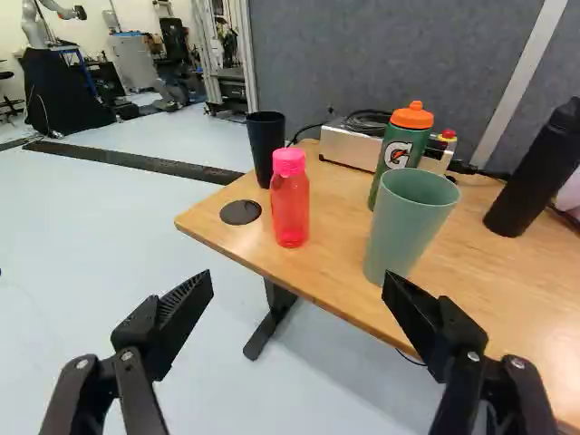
The physical length of the green cup at pixel (400, 208) comes to roughly 17.0cm.
The longest visible dimension of the pink bottle at pixel (288, 185) is 16.9cm.
The segment joining the green bottle at pixel (410, 126) and the green cup at pixel (400, 208) has a length of 19.9cm.
A gripper closing on the green cup at pixel (400, 208) needs an opening of about 7.7cm.
In camera coordinates, the green bottle at pixel (410, 126) has a depth of 35.6cm.
The direct distance between the black cup at pixel (266, 126) and the pink bottle at pixel (288, 185) works out to 19.8cm.
The real width of the pink bottle at pixel (288, 185) is roughly 6.0cm.
